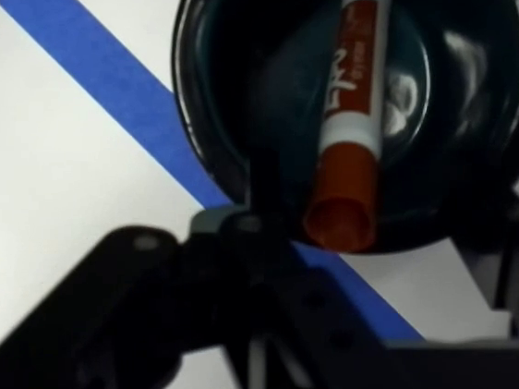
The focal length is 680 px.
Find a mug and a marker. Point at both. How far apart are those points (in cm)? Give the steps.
Mug: pixel (491, 82), depth: about 19.4 cm
Marker: pixel (340, 213), depth: about 16.1 cm
Gap in the image plane: about 5.8 cm
Depth gap = 19.4 - 16.1 = 3.3 cm
Straight-line distance = sqrt(gap in the image plane^2 + depth gap^2) = sqrt(5.8^2 + 3.3^2) = 6.7 cm
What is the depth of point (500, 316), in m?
0.268
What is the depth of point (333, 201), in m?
0.160
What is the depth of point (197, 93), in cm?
17.7
